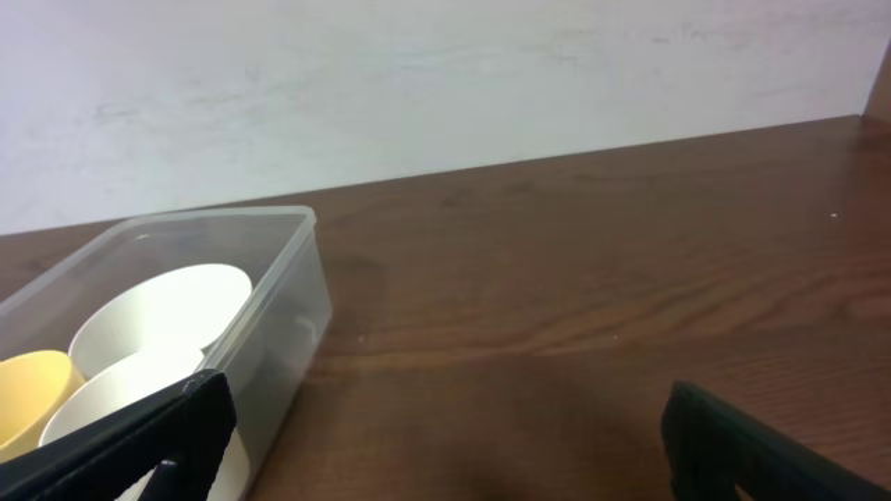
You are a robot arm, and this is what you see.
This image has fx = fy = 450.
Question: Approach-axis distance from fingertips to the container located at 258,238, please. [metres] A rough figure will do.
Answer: About 0.25m along the axis.

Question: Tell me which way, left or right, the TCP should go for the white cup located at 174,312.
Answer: Confirmed: left.

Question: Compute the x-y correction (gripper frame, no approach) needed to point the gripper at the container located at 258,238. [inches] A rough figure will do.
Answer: Move 6in left and 3in down.

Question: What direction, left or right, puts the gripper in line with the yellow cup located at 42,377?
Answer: Looks like left.

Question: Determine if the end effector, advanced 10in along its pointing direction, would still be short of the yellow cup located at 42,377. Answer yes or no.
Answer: No.

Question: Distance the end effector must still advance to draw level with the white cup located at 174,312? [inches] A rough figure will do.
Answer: 9in in the pointing direction.

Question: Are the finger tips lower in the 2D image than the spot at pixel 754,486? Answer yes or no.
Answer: No.

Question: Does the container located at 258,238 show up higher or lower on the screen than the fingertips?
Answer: The container located at 258,238 is higher in the picture.

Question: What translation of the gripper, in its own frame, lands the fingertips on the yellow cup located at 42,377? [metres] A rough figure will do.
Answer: Move 0.23m left, 0.10m down and 0.13m forward.

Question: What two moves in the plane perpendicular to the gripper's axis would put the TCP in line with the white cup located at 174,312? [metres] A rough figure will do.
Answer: Move the gripper 0.21m left and 0.12m down.

